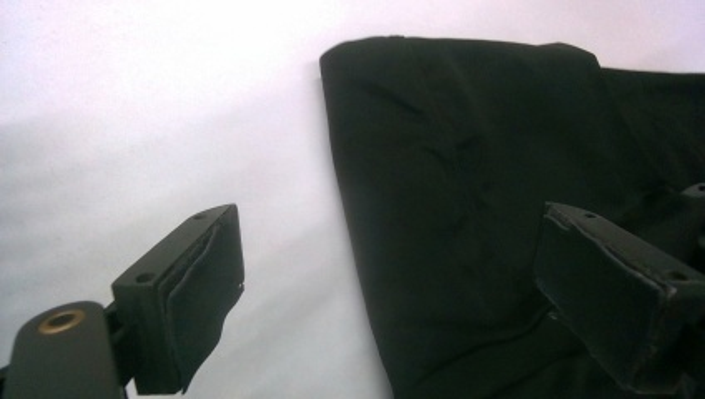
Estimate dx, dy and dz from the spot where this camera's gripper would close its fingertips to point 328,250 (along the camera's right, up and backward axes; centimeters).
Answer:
(-2.0, -1.5, -4.6)

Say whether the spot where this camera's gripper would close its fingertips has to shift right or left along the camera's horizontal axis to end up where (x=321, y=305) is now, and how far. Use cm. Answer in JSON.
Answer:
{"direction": "left", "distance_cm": 2.2}

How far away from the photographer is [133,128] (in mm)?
171

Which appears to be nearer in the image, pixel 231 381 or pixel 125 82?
pixel 231 381

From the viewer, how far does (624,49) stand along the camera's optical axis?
277 mm

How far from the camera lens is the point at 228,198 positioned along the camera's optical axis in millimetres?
163

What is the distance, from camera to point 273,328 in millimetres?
141

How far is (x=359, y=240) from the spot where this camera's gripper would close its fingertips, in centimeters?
5.2

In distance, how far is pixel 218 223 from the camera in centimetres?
8.5

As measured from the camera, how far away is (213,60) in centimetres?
20.0

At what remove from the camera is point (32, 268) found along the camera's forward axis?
0.445ft

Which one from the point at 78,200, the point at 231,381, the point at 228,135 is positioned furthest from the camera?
the point at 228,135

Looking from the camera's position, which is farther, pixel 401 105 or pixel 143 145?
pixel 401 105

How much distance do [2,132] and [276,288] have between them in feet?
0.46

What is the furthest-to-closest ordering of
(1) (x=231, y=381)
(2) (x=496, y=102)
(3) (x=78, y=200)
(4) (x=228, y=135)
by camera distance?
(2) (x=496, y=102) > (4) (x=228, y=135) > (3) (x=78, y=200) > (1) (x=231, y=381)

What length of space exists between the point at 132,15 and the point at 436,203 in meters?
0.20

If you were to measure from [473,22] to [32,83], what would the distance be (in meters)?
0.27

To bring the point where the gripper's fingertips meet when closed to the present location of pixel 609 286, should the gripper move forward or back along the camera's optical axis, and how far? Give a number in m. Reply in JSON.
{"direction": "back", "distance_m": 0.044}

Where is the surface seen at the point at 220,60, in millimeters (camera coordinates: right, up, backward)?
(-74, 78, -201)

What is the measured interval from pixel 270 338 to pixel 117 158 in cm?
10.7

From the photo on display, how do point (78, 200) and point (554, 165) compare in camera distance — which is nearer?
point (78, 200)

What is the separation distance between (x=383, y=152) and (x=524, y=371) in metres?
0.11

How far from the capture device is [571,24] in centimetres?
28.1

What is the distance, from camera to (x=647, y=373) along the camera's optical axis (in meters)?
0.06

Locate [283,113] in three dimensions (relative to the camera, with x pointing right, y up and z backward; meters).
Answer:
(-0.037, 0.045, -0.190)

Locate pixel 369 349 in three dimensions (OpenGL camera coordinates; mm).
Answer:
(7, -60, -143)

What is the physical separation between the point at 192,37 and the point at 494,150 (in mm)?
182
